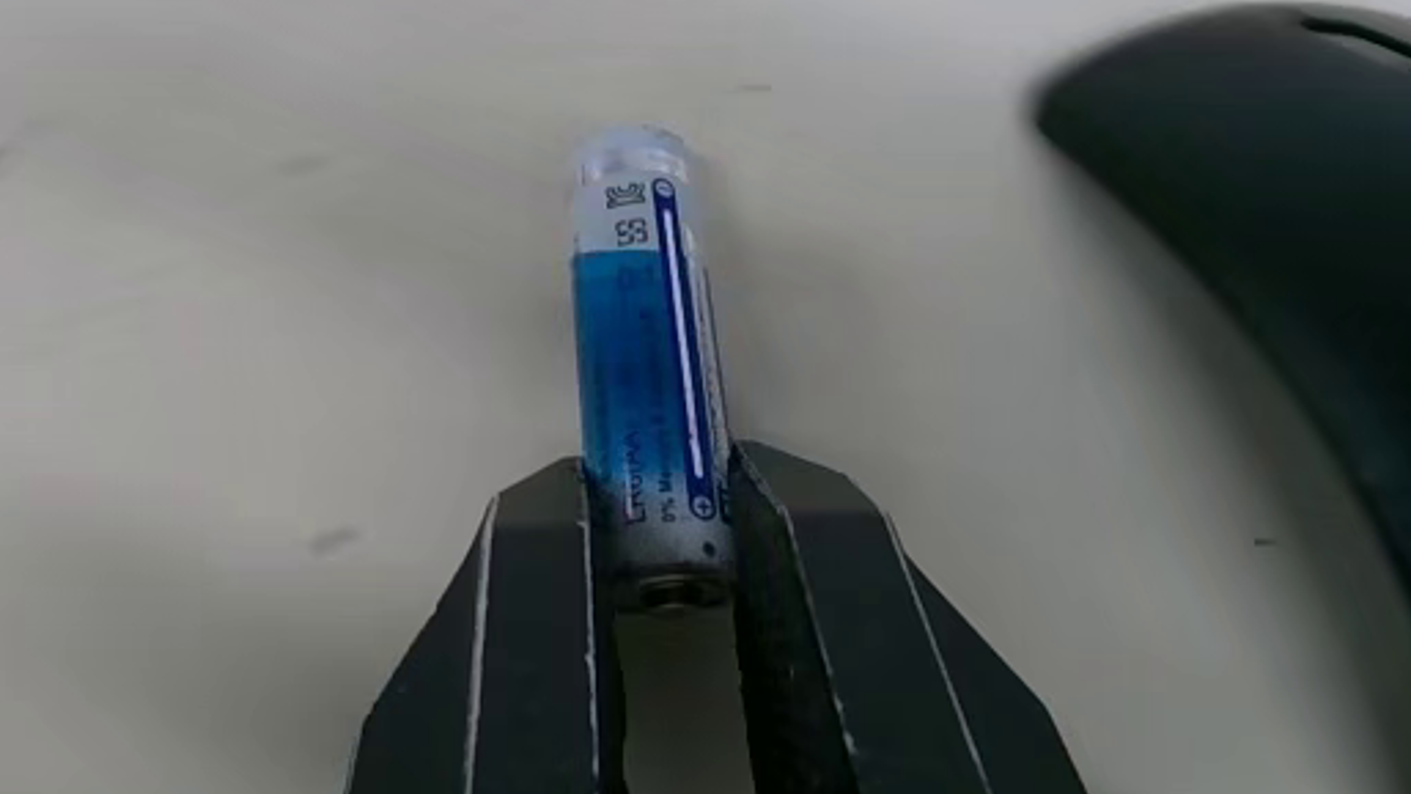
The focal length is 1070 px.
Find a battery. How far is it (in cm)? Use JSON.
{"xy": [643, 405], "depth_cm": 9.7}
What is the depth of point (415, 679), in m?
0.067
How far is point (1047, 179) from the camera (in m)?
0.123
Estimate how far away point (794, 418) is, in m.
0.107
